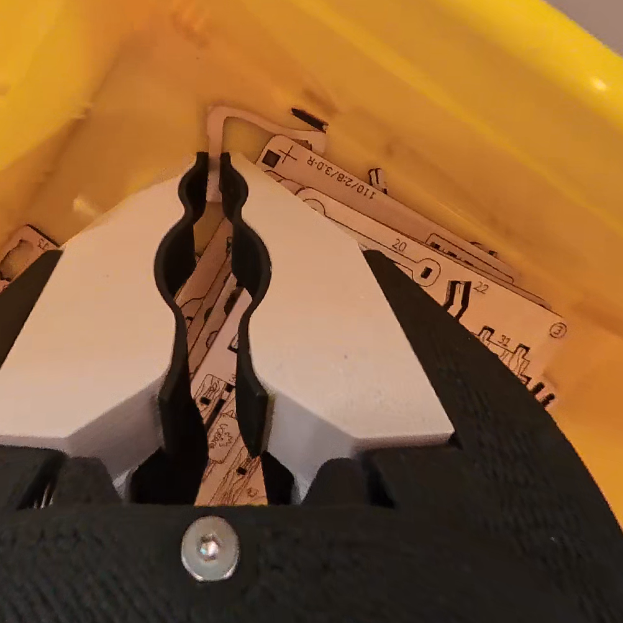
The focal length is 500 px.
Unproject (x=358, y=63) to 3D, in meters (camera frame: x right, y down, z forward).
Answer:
(0.008, -0.043, 0.083)

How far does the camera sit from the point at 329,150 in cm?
15.1

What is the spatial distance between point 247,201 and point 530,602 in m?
0.078

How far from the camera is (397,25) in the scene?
6.1 centimetres

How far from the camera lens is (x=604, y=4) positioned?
5.85 inches

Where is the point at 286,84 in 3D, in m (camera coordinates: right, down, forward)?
(-0.007, -0.064, 0.131)

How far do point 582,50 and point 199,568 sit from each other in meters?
0.067

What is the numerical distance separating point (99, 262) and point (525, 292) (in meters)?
0.132

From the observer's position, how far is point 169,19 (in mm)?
125

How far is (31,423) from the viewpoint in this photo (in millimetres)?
65

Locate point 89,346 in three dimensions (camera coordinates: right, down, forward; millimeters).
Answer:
(-34, 5, 75)

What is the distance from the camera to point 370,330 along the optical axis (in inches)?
3.33

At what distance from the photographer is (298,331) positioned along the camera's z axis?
0.083 meters

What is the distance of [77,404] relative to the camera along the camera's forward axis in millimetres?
68

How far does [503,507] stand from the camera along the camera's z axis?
0.068m
